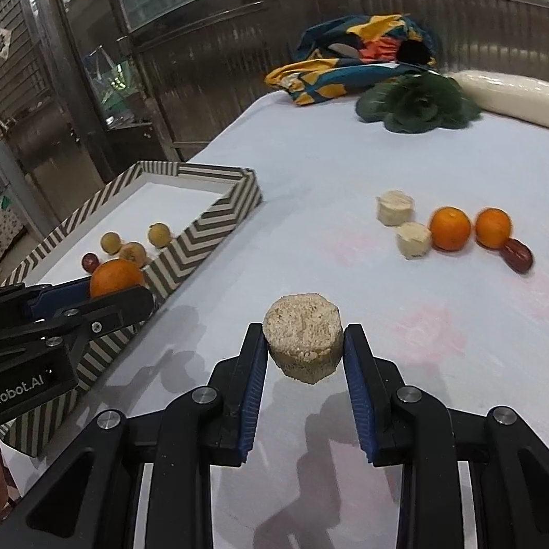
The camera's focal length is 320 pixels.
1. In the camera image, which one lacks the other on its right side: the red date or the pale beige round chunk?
the red date
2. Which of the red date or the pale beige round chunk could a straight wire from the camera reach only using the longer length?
the red date
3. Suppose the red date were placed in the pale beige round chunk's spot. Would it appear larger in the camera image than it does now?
yes
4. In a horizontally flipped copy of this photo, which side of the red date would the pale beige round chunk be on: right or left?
right
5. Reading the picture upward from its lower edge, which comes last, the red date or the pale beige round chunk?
the red date
